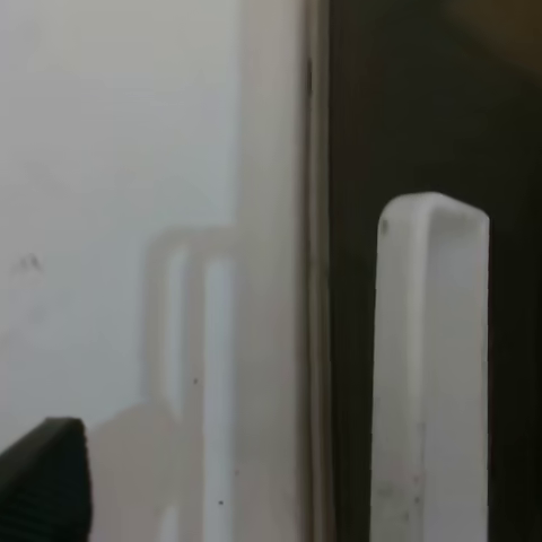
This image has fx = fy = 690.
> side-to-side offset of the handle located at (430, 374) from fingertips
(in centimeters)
Right 2.7 centimeters
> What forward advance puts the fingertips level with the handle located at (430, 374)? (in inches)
1.2 inches
